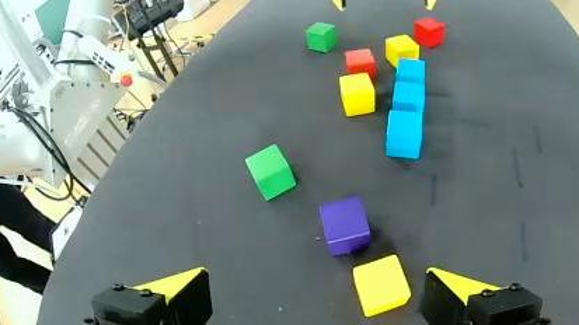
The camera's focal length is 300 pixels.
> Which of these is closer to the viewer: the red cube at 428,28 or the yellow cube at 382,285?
Closer: the yellow cube
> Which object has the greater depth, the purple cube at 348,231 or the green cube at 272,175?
The green cube lies farther out.
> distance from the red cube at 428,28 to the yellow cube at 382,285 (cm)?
~32.3 centimeters
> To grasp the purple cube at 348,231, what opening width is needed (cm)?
Something like 3.0 centimeters.
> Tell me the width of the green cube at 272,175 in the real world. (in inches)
I'd put it at 1.2 inches.
